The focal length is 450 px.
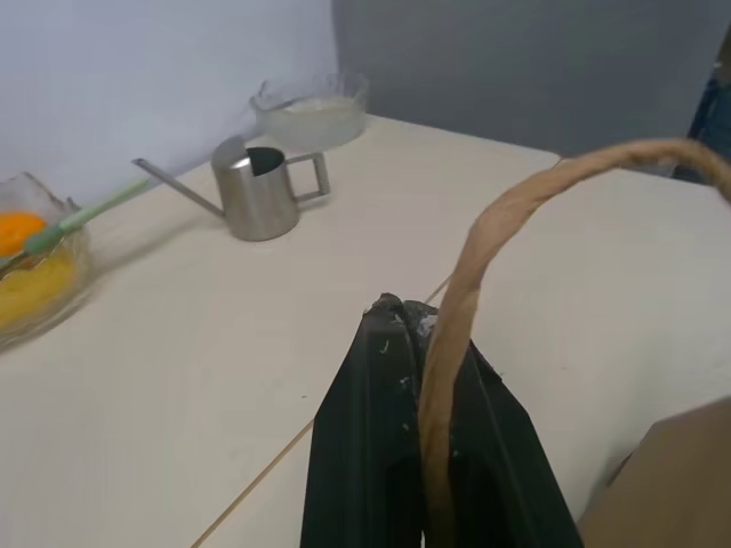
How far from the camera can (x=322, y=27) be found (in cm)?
72.8

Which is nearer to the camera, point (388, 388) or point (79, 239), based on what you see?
point (388, 388)

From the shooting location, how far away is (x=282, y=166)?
429 mm

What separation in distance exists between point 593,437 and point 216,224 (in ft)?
1.31

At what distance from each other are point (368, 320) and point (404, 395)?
0.02 m

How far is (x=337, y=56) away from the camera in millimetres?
774

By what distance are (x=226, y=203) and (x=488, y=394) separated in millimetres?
409

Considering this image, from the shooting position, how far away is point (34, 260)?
0.36 meters

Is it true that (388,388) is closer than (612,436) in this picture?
Yes

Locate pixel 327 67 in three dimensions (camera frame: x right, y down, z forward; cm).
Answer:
(-6.4, -35.9, 76.7)

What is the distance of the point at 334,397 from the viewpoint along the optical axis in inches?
2.68

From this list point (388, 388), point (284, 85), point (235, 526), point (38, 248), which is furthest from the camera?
point (284, 85)

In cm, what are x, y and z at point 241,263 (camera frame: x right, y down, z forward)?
(-11.7, -1.3, 42.9)

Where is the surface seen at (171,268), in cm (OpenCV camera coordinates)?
(-18.4, -0.8, 42.9)

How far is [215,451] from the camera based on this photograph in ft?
0.91

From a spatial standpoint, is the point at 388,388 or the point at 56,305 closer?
the point at 388,388

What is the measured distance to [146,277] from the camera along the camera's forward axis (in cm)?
42.2

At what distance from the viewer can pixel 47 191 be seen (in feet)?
1.51

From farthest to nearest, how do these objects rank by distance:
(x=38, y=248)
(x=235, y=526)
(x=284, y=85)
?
(x=284, y=85), (x=38, y=248), (x=235, y=526)

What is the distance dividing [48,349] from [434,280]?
31.7 cm

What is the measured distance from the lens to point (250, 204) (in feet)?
1.40

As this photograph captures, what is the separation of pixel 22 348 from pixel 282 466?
25.2 cm

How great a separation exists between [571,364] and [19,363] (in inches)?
16.13
